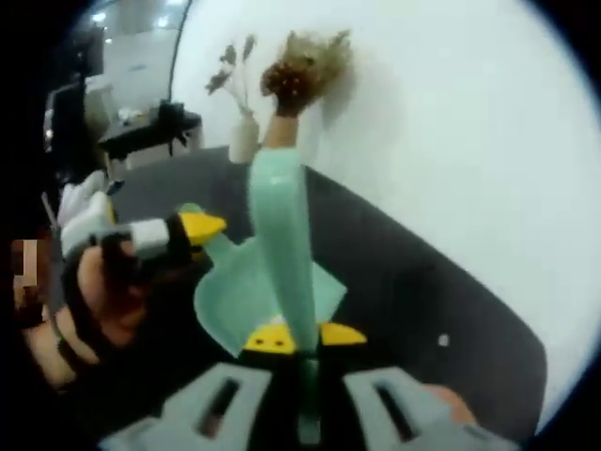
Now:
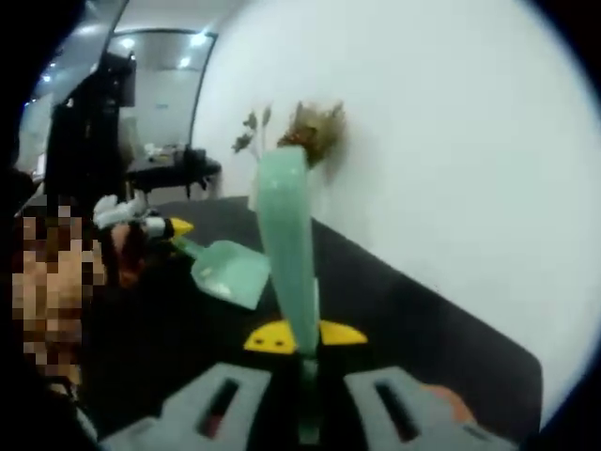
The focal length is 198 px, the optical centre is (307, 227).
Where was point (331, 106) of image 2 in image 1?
[333, 33]
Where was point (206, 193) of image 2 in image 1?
[186, 148]
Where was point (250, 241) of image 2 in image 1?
[229, 203]
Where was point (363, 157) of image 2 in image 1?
[375, 94]
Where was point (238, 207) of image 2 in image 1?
[219, 161]
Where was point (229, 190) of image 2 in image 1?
[208, 138]
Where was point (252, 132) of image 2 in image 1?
[230, 68]
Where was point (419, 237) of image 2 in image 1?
[443, 198]
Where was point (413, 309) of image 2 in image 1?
[437, 290]
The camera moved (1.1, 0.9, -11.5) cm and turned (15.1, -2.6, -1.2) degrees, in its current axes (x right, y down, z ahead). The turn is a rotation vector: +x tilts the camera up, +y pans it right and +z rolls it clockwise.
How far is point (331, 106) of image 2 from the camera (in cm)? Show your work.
Same point in image 1: (333, 33)
Lens distortion: too large to triangulate
Depth ≈ 53.7 cm
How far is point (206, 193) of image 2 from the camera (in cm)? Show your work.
Same point in image 1: (186, 148)
Lens distortion: too large to triangulate
Depth ≈ 151.6 cm
